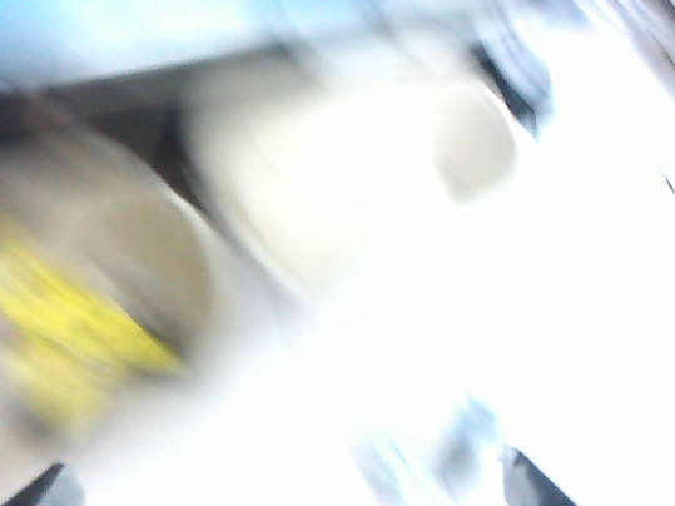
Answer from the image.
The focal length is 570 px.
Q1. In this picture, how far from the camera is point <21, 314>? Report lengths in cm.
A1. 22.7

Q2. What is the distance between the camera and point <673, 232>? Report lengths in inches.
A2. 16.8

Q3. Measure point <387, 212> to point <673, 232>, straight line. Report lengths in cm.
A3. 24.6

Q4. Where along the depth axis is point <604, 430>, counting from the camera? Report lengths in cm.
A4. 34.1

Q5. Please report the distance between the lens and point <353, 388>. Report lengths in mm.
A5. 281

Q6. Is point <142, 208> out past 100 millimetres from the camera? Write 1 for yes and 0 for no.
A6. 1

